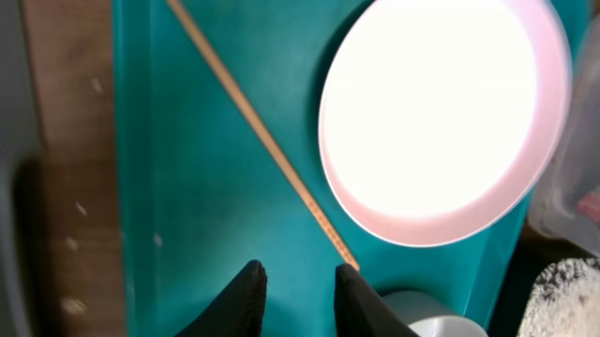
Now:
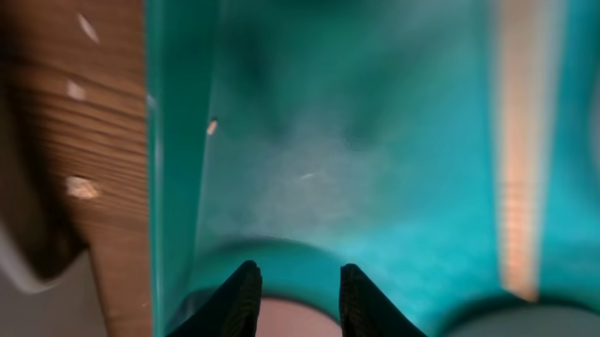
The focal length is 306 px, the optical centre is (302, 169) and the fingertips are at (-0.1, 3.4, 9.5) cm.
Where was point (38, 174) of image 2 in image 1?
[41, 306]
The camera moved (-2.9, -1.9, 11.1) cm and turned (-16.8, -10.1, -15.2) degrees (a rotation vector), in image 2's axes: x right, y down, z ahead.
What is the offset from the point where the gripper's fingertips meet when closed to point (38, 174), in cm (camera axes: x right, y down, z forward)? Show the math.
Same point in image 1: (41, 306)
Lens distortion: small
Without the rotation = (41, 306) rotated by (16.8, 10.1, 15.2) degrees = (121, 146)
Shift in x = 121 - 38 = 83 px
Pixels from centre = 121 - 302 = -181 px
Depth = (focal length * move right - pixels from centre * move ahead) / shift = (306 * (-2.9) - (-181) * 11.1) / 83 = (-887.4 - (-2009.1)) / 83 = 1121.7 / 83 = 13.5 cm
Right of the camera ~ -11.8 cm
Down from the camera ~ 0.2 cm
From the fingertips = (right, down, depth) - fingertips = (-11.8, 0.2, 13.5) - (-0.1, 3.4, 9.5) = (-11.7, -3.2, 4.0) cm
Is that point where the fingertips would close? no
